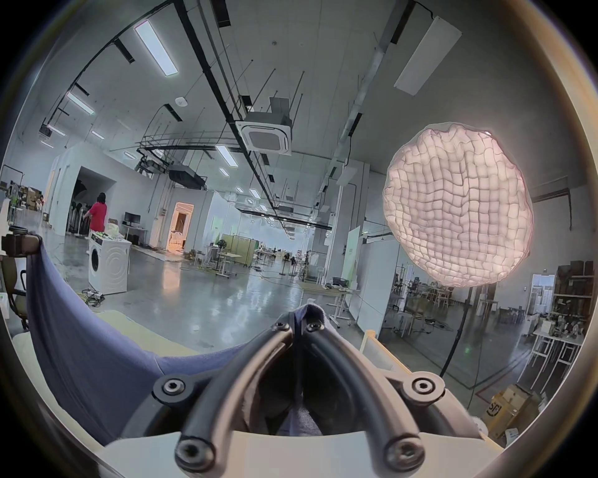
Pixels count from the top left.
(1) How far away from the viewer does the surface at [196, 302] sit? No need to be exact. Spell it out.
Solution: two hundred eighty-two centimetres
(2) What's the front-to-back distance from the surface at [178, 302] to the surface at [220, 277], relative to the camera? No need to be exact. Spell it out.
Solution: two hundred fifty-eight centimetres
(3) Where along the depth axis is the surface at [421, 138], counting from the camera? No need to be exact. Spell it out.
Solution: fifty-six centimetres
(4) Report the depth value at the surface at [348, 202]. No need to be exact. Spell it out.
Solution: six hundred nine centimetres
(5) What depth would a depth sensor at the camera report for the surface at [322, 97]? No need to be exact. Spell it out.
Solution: three hundred fifty-one centimetres
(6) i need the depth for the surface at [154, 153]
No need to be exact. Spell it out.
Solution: four hundred seventy-nine centimetres
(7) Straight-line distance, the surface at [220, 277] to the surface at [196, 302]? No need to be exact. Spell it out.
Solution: two hundred thirty-six centimetres
